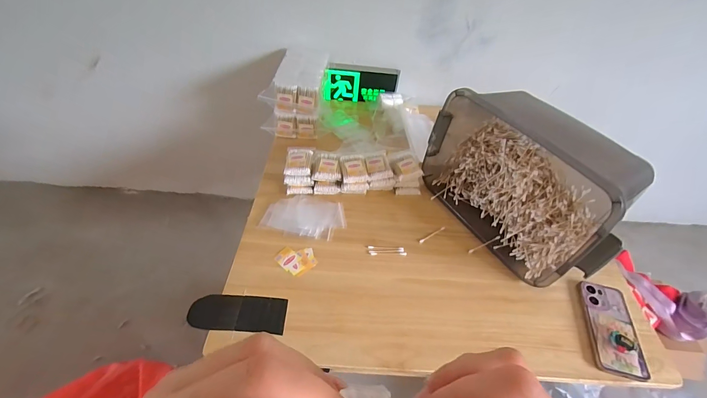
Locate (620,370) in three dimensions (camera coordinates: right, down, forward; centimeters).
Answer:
(42.9, 27.6, 51.8)

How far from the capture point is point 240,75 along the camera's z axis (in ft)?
4.87

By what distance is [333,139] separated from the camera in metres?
0.88

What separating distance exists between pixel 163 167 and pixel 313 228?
1.16m

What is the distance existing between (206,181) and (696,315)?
189.2 cm

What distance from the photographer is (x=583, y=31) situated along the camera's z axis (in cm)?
165.2

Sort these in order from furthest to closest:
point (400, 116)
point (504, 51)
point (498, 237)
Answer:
point (504, 51) → point (400, 116) → point (498, 237)

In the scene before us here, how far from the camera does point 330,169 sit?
0.72 meters

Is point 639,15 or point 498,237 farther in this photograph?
point 639,15

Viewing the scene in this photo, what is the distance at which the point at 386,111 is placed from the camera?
907mm

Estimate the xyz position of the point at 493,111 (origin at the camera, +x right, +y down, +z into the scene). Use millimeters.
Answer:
(252, -157, 580)

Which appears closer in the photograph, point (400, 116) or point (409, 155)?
point (409, 155)

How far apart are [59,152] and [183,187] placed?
1.669 feet

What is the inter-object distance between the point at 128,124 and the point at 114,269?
27.13 inches

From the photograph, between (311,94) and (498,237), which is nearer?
(498,237)

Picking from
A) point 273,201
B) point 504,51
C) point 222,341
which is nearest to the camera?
point 222,341

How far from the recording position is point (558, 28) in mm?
1733

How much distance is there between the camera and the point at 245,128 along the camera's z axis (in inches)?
62.25

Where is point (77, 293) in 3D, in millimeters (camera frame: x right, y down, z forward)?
(-913, 311, 1066)

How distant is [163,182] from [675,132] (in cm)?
243.0

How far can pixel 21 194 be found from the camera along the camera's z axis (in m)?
1.25

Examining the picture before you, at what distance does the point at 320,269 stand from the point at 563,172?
0.53 metres

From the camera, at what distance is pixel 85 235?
1.19 meters
